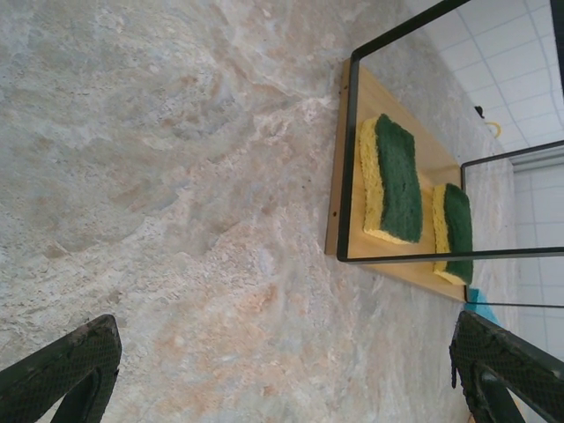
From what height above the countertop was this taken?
The camera is 18.3cm above the countertop.
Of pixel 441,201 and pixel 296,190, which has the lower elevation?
The one that's lower is pixel 296,190.
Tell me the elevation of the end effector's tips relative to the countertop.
To bring its tips level with the countertop, the hand must descend 11.2cm.
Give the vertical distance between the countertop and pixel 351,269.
Relative to the countertop, the height of pixel 351,269 is 0.0cm.
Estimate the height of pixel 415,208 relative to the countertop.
Measured up from the countertop, pixel 415,208 is at 3.8cm.
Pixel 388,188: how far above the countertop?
Measured up from the countertop, pixel 388,188 is at 3.5cm.
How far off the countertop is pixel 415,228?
Measured up from the countertop, pixel 415,228 is at 3.6cm.
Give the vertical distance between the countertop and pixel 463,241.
Relative to the countertop, the height of pixel 463,241 is 3.8cm.
